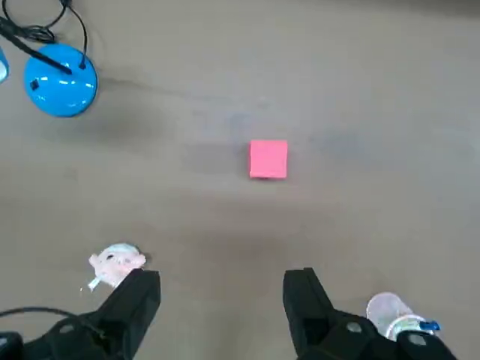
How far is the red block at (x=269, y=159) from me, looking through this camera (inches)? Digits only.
18.8
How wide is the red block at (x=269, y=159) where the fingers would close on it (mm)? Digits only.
64
